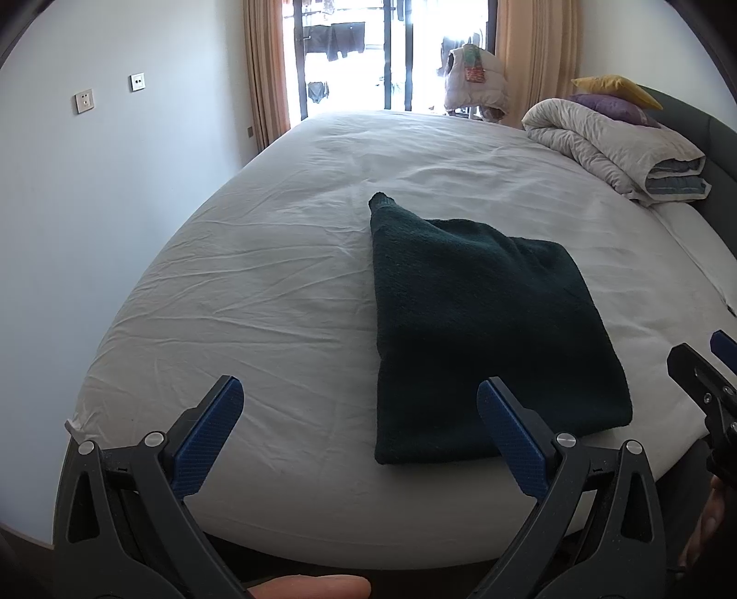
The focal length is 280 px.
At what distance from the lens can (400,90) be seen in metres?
2.328

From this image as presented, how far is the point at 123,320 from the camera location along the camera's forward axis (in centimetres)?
20.0

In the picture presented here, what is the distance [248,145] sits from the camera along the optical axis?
2.092m

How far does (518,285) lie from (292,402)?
0.169 metres

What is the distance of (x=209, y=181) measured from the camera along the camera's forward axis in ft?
5.188

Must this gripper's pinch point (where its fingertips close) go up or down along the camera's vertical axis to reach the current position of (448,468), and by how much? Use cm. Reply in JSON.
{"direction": "down", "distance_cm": 5.8}

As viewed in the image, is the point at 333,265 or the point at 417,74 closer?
the point at 333,265

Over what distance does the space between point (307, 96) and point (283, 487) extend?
10.490 feet

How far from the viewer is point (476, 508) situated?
0.380 feet

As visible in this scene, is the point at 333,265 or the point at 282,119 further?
the point at 282,119

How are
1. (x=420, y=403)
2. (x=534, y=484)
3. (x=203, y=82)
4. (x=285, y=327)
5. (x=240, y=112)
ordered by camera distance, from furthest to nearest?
(x=240, y=112) → (x=203, y=82) → (x=285, y=327) → (x=420, y=403) → (x=534, y=484)

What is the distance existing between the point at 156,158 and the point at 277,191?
1.218 meters

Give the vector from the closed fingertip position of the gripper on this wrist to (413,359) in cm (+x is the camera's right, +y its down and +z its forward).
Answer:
(2.8, -0.3, 2.2)

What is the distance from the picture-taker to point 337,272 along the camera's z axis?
24.6cm

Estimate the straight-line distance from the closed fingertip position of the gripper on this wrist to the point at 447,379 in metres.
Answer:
0.052

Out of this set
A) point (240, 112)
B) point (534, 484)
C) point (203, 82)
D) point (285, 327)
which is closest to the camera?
point (534, 484)

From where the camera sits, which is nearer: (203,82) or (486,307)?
(486,307)

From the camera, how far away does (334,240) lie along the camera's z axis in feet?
0.919

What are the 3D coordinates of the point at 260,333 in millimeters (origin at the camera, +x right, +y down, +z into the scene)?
(-75, 23, 200)

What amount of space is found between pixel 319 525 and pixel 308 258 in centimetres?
21.6

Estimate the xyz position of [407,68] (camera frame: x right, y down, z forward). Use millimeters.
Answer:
(452, -2364, 2138)

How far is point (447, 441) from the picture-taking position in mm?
132

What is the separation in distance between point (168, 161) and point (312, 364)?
1551mm

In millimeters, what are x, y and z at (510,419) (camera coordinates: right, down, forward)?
(51, 40, 82)

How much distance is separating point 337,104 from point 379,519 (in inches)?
127.23

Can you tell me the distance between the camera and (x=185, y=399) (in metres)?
0.156

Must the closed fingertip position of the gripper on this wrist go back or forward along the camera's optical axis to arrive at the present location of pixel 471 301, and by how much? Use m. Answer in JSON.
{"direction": "forward", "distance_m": 0.040}
